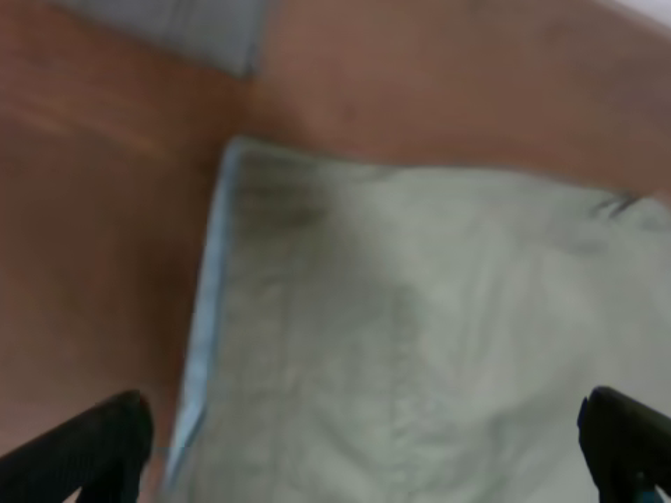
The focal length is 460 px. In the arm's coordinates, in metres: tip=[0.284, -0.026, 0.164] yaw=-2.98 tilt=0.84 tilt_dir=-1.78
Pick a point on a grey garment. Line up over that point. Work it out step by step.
Grey garment: pixel (206, 28)
Spot straight below the gripper: (243, 402)
Gap right in the picture: about -0.047 m
Gap up in the picture: about 0.220 m
Picture right, in the arm's axes = (cos(yaw), sin(yaw)) = (cos(-2.98), sin(-2.98)) = (-0.987, -0.161)
Picture up, in the arm's axes = (-sin(yaw), cos(yaw)) = (0.161, -0.987)
Move = gap right * picture right + gap up * picture up = -0.047 * (-0.987, -0.161) + 0.220 * (0.161, -0.987) = (0.082, -0.210) m
Goal = tip + move = (0.284, -0.026) + (0.082, -0.210) = (0.366, -0.236) m
Length of the move = sqrt(0.082^2 + (-0.210)^2) = 0.225 m
Already lined up (within 0.02 m)? 0.225 >= 0.02, so no
